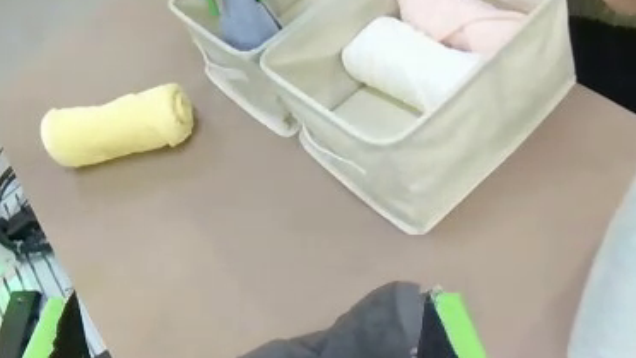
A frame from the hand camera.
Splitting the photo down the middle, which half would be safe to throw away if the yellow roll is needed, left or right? right
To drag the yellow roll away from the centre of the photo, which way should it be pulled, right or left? left
